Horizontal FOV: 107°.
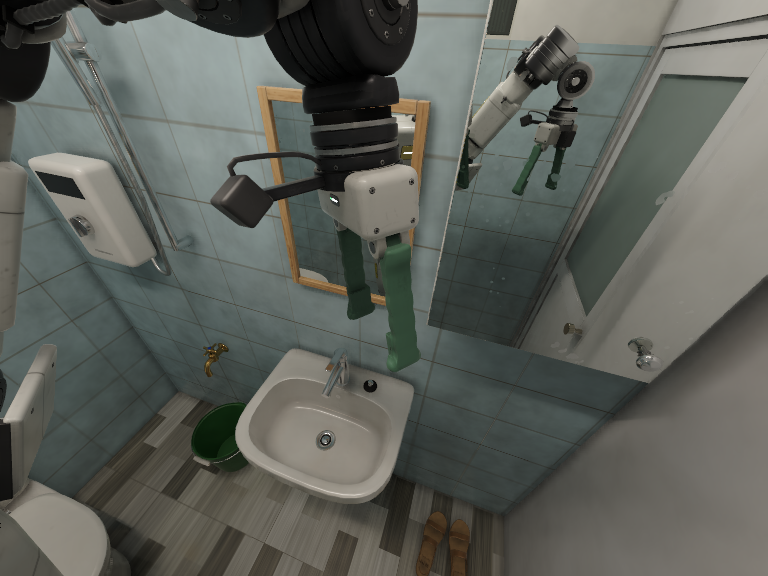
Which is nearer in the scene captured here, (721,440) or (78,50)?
(721,440)

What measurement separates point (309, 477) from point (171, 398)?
5.136ft

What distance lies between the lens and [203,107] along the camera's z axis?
64.8 cm

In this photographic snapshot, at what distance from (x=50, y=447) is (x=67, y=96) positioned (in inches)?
57.48

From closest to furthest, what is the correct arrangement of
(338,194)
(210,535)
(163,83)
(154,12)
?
1. (154,12)
2. (338,194)
3. (163,83)
4. (210,535)

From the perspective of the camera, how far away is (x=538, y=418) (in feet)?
2.990

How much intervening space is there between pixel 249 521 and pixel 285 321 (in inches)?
42.41

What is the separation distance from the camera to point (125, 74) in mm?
661

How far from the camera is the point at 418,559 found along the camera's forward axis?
1270 mm

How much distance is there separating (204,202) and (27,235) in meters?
0.827

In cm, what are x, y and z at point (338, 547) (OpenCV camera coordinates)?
(-20.7, 117.9, 130.3)

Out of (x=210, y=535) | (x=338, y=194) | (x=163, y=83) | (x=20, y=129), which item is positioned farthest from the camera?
(x=210, y=535)

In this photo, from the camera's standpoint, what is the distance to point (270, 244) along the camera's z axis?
83.3cm

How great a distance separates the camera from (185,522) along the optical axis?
1346 mm

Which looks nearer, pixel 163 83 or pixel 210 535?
pixel 163 83

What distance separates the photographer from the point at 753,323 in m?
0.502

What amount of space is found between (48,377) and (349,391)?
0.726 meters

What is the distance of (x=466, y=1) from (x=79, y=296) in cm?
171.6

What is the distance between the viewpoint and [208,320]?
1.203 metres

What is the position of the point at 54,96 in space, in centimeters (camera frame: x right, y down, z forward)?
(-87.7, -51.0, 76.3)

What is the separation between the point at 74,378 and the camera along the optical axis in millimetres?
1292

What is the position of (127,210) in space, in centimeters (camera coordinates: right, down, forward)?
(-80.2, -24.2, 89.6)

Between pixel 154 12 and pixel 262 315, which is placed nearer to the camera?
pixel 154 12
